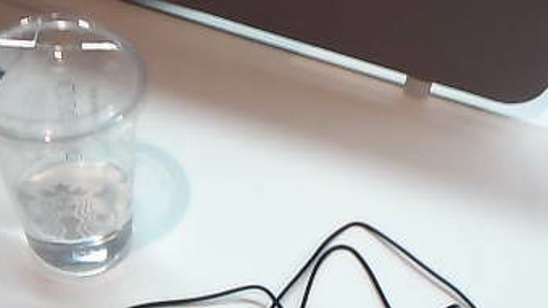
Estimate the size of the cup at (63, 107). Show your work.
Real span ≈ 15.3 cm
Edges: (21, 20), (128, 240)
Span in the image = √((128 - 21)² + (240 - 20)²) = 245 px
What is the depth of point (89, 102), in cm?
39.1
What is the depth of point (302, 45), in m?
0.675
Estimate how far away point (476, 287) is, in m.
0.523
